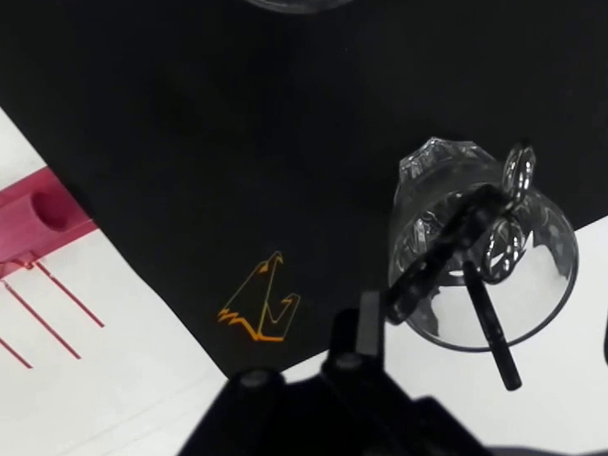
Does the surface at 11,309 fall at a range of less than 0.2 m from the camera? -> No.
Estimate how far from the lens the surface at 87,68 is. Reply in plain English. -> From the look of it, the surface at 87,68 is 0.326 m from the camera.
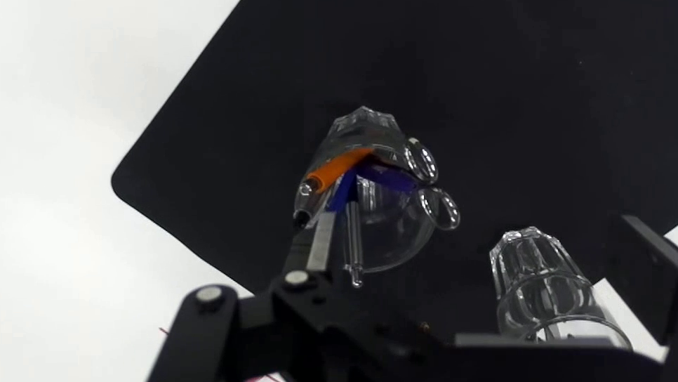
Does the surface at 488,107 fall at a range of less than 0.7 m from the camera? -> Yes.
Estimate how far from the lens the surface at 672,138 is. Reply in plain English. -> From the look of it, the surface at 672,138 is 0.344 m from the camera.
